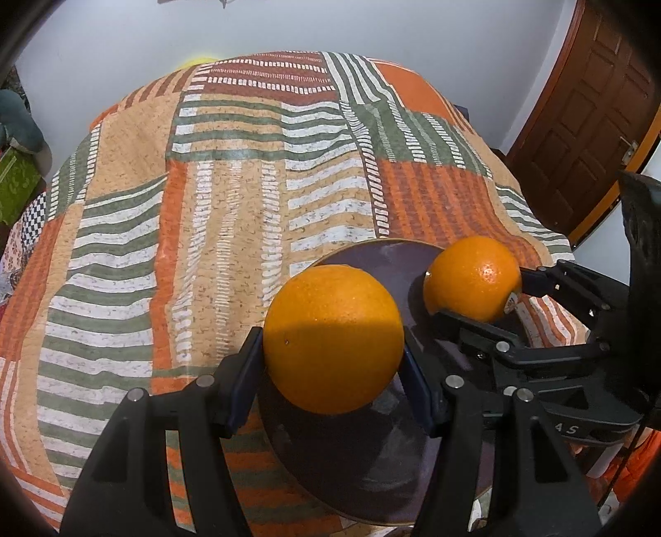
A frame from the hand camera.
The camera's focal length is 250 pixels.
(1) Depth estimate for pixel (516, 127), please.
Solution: 137.1cm.
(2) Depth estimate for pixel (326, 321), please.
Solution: 8.7cm.
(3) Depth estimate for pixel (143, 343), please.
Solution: 13.8cm.
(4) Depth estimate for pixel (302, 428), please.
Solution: 11.5cm.
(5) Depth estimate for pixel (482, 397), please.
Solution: 6.6cm.
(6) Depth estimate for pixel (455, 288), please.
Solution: 12.7cm.
